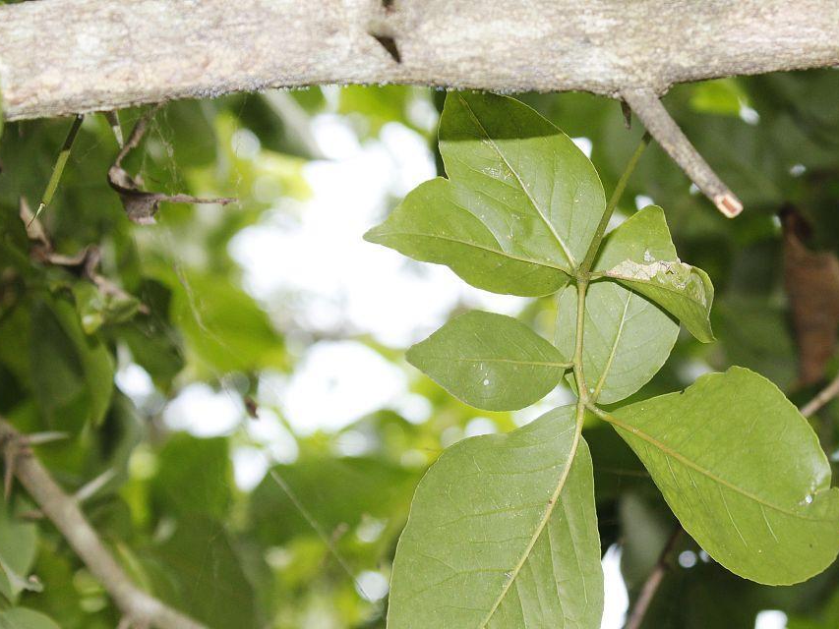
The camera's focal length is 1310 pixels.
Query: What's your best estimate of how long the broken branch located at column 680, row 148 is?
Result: 3.1cm
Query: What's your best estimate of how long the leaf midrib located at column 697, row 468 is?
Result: 5.2cm
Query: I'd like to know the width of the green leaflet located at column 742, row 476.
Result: 3.1cm
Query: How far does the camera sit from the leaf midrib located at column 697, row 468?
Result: 26.1cm
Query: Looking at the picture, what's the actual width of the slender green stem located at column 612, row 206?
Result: 0.2cm
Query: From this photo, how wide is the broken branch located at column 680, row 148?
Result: 0.4cm
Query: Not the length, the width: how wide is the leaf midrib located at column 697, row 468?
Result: 0.1cm
